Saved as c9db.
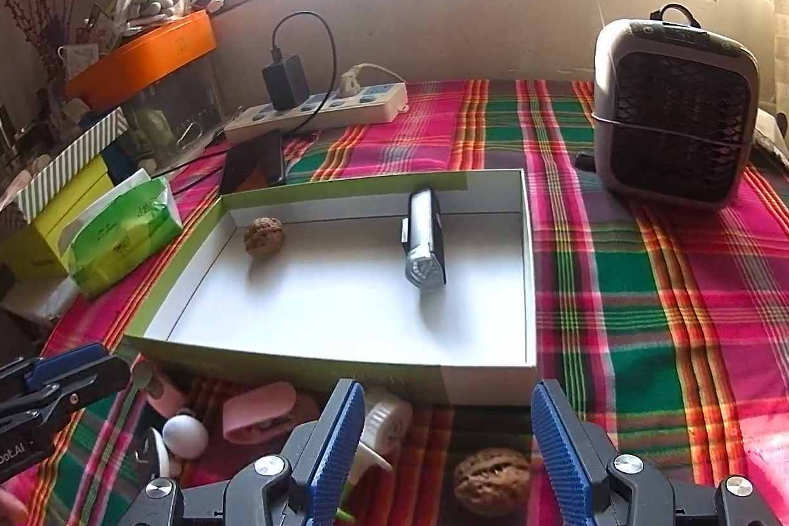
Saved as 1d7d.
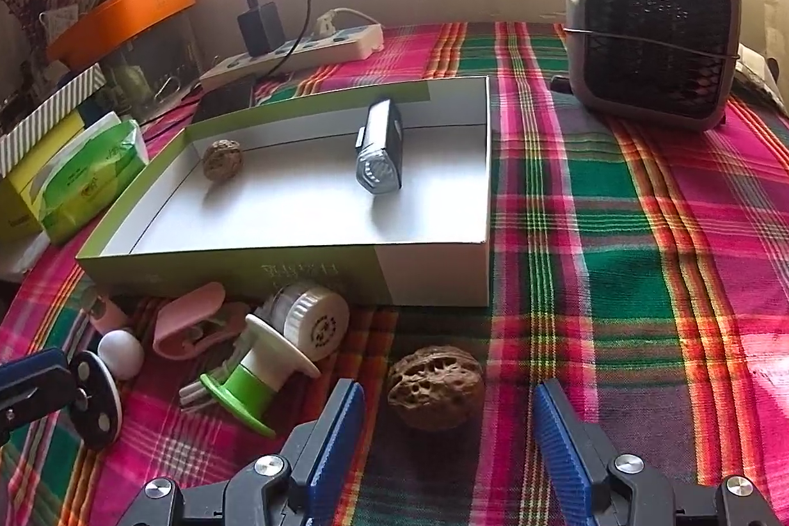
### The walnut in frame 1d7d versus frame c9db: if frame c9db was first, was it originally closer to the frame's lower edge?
No

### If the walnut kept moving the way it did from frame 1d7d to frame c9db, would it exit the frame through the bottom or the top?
The top

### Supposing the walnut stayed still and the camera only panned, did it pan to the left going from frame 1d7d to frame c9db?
No

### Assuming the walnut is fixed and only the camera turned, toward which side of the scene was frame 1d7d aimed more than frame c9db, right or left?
Left

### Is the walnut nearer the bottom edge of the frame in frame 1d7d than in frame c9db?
Yes

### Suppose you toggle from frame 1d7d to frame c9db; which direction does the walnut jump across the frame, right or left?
Left

